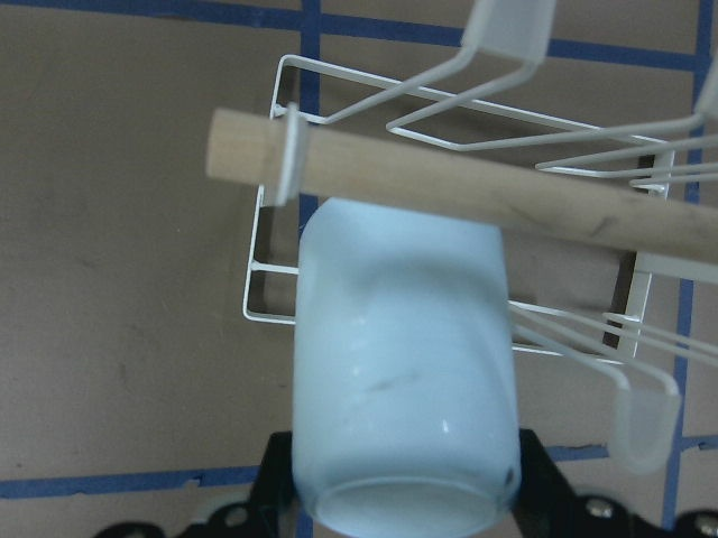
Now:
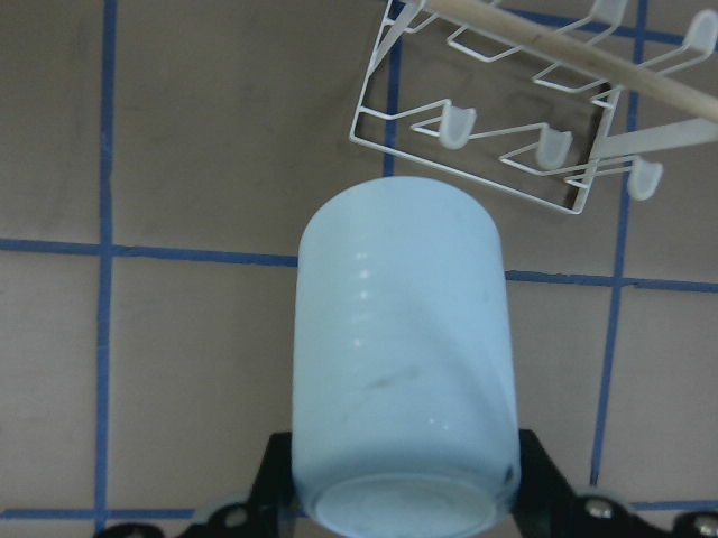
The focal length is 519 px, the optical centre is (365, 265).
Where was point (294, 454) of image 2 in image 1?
on the gripper
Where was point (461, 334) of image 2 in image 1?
moved
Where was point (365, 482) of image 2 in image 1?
moved
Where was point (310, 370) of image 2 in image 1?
moved
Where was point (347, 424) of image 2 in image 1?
moved
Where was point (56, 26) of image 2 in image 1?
out of view
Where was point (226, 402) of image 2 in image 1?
out of view
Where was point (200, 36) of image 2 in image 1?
out of view
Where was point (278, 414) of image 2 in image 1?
out of view
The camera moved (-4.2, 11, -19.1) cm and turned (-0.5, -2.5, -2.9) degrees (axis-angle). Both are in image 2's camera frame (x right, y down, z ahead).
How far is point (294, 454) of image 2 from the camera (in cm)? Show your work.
In image 1: it moves with the camera, so can't triangulate
Depth by eye: about 13.5 cm
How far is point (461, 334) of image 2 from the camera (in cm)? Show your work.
In image 1: it moved, so can't triangulate
Depth by eye: about 13.5 cm
